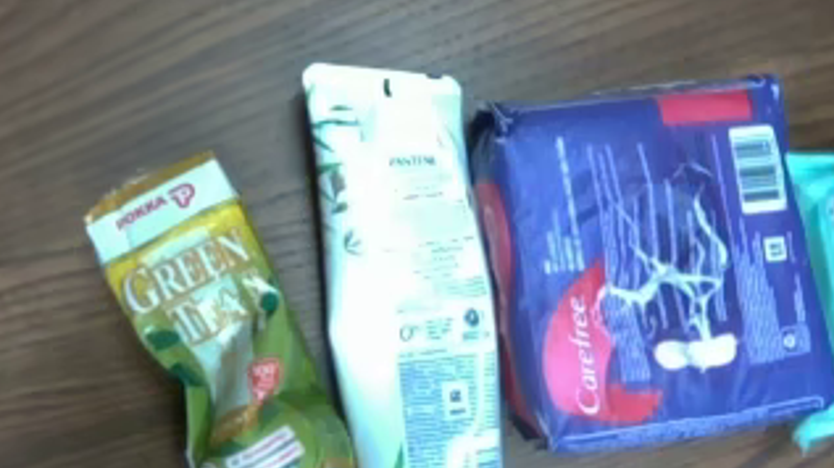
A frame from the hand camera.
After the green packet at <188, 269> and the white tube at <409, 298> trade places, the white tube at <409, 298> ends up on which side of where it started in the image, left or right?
left
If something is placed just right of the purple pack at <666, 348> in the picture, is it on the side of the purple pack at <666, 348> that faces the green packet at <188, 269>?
no
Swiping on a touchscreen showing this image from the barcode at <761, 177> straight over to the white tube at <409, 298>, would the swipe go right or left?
left
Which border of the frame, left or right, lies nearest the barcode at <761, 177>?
right
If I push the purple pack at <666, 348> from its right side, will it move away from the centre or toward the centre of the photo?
toward the centre
